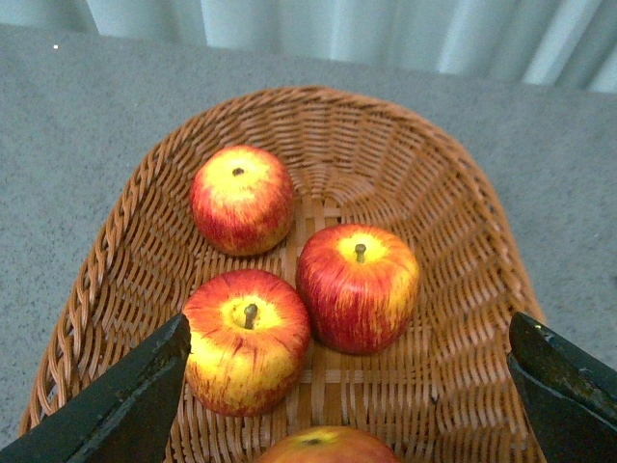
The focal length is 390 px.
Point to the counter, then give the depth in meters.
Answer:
(78,96), 0.430 meters

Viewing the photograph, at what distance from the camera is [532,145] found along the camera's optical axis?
39.8 cm

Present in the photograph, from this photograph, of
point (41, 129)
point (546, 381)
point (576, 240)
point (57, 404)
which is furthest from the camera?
point (41, 129)

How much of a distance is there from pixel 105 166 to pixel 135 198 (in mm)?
145

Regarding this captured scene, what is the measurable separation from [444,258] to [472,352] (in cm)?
7.0

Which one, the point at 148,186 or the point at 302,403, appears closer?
the point at 302,403

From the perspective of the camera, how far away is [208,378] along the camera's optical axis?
0.565 ft

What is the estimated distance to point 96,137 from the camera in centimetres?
38.5

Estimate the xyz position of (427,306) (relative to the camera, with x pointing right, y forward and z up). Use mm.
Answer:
(81, 259, -46)

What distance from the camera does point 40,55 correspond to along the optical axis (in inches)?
19.27

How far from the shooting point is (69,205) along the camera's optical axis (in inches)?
12.84

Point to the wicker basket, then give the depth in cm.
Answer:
[453,222], 26.6 cm

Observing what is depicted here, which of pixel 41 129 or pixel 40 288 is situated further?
pixel 41 129

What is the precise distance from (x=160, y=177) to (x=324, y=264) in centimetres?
14.0

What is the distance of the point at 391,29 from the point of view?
0.470 m

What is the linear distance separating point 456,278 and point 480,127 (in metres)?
0.237

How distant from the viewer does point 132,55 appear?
0.493 meters

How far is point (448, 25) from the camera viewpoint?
0.448 metres

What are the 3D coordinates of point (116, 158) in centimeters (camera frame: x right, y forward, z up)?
(-18.3, 36.5, 7.5)
